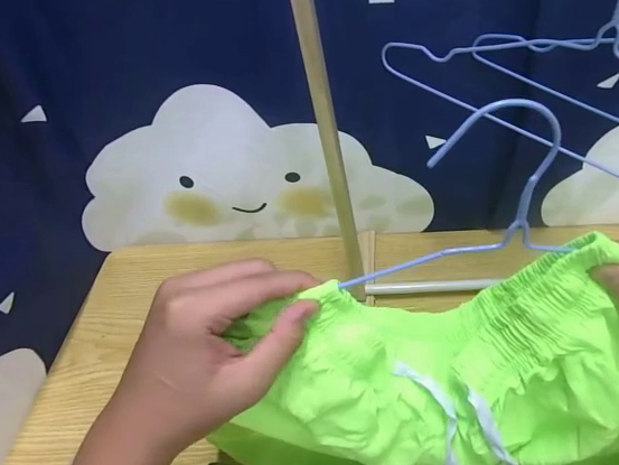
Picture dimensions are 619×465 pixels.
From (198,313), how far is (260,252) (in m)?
0.441

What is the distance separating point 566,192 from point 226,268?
473 mm

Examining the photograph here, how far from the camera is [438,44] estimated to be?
1.621 ft

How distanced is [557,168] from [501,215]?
9.6cm

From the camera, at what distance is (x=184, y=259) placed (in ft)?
2.467

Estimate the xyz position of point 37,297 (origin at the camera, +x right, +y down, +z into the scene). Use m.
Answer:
(-0.284, 0.074, 0.624)

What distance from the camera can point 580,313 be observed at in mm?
303

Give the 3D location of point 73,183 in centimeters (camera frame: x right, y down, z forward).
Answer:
(-26.8, -6.6, 65.8)

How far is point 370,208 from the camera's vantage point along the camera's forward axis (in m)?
0.697

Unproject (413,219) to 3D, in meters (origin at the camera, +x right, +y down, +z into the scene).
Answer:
(0.139, -0.020, 0.703)

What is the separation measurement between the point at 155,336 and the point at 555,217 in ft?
1.786

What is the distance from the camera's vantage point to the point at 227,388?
0.311 metres

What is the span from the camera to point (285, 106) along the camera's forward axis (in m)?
0.583

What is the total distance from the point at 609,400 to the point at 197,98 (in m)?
0.501

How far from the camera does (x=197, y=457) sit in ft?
1.840

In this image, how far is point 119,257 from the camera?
2.581 ft

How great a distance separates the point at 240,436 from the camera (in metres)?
0.516

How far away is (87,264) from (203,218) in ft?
0.528
